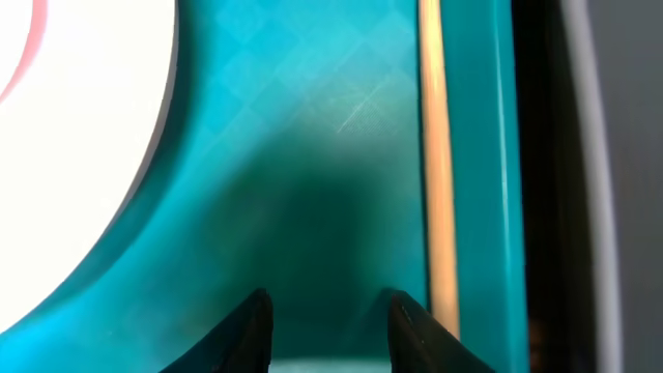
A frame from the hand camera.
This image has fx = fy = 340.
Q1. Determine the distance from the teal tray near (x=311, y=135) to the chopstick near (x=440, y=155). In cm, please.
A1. 3.9 cm.

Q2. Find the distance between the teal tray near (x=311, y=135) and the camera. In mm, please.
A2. 101 mm.

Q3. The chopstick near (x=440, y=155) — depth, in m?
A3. 0.098 m.

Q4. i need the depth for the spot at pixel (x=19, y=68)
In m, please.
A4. 0.094 m.

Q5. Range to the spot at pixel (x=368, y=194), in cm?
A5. 10.2 cm.

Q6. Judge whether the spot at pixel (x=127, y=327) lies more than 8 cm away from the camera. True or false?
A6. True.

